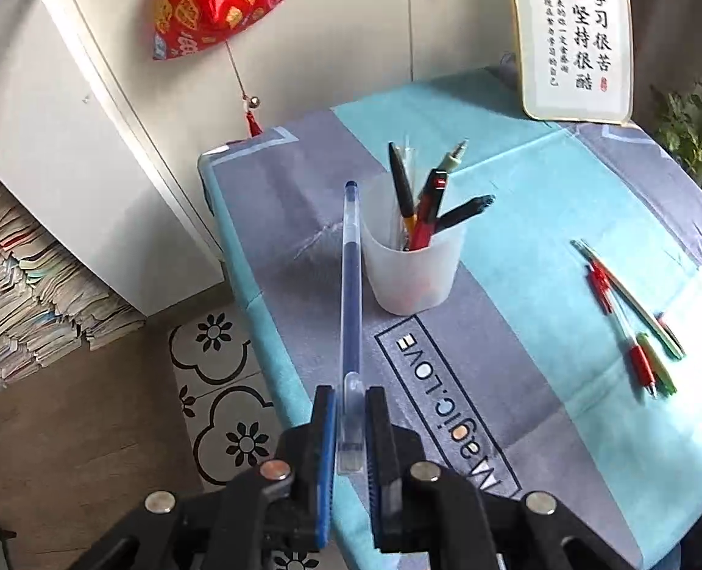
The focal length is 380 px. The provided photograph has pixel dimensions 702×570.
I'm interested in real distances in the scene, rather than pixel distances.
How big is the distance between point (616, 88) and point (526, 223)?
0.29 metres

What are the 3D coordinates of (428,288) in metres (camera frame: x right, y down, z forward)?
(0.056, 0.003, 0.266)

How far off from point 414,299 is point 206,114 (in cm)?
53.2

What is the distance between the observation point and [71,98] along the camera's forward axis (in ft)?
1.24

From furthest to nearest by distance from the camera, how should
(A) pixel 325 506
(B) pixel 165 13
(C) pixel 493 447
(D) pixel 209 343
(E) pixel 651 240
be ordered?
(D) pixel 209 343 → (B) pixel 165 13 → (E) pixel 651 240 → (C) pixel 493 447 → (A) pixel 325 506

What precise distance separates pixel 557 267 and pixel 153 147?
65.6 centimetres

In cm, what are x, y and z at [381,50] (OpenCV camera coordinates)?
(5.6, -44.5, 60.5)

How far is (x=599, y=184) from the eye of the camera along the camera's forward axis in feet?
1.14

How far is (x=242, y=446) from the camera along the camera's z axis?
74.0cm

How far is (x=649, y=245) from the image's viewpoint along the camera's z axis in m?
0.30

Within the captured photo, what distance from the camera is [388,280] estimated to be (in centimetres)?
25.6

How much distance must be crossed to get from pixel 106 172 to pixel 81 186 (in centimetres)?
5.5

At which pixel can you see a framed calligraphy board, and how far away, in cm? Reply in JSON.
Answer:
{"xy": [573, 35], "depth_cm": 33.2}

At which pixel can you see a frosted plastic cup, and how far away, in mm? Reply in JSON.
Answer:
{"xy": [414, 266], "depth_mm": 235}

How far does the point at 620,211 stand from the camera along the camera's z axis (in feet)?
1.07

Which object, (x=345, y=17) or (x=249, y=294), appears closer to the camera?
(x=249, y=294)

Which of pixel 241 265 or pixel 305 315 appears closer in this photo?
pixel 305 315

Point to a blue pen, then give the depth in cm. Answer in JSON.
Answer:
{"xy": [350, 284], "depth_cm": 15.9}

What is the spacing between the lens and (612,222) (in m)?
0.32

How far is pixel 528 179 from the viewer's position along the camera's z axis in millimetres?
357
